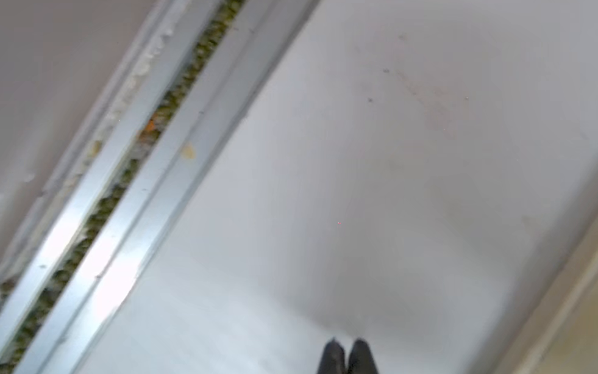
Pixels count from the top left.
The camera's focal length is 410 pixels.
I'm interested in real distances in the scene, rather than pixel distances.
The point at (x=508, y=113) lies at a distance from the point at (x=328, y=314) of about 0.07 m.
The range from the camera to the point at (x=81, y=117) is 0.17 m.
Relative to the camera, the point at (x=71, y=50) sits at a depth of 0.14 m.
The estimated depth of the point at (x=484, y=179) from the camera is 0.10 m.
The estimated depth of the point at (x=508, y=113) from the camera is 0.09 m.
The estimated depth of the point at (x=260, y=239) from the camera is 0.11 m.
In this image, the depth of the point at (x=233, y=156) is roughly 0.11 m.
